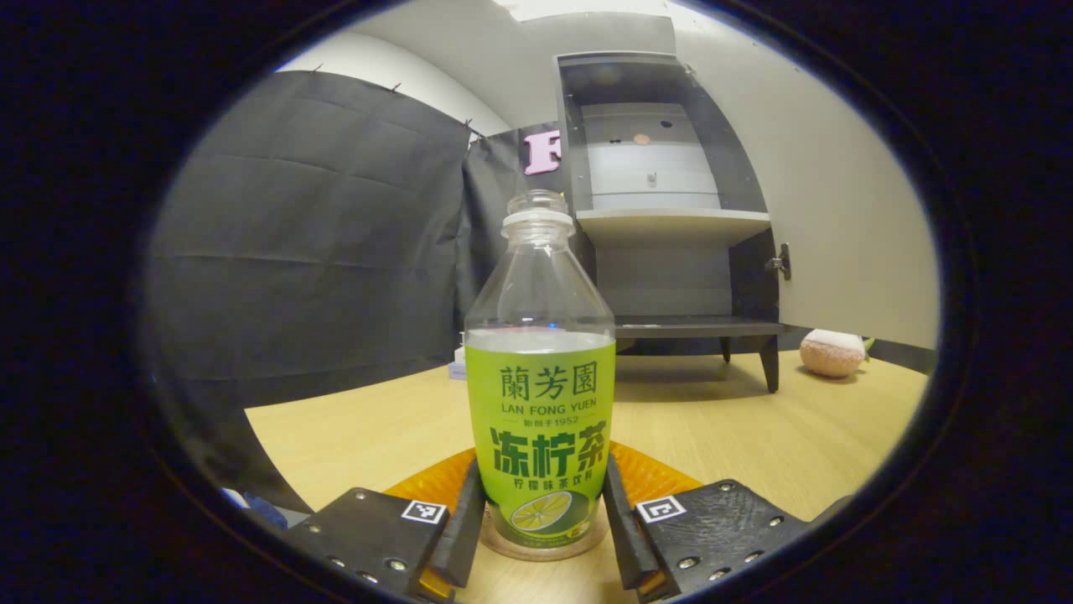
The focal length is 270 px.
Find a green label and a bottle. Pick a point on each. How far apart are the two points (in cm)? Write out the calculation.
Green label: at (541, 395), depth ≈ 8.3 cm
Bottle: at (538, 320), depth ≈ 9.0 cm
Gap across the image ≈ 2.8 cm
Depth gap = 9.0 - 8.3 = 0.7 cm
Straight-line distance = sqrt(gap across the image^2 + depth gap^2) = sqrt(2.8^2 + 0.7^2) = 2.9 cm
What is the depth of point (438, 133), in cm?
112.6
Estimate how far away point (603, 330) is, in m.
0.096
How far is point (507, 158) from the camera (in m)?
1.236
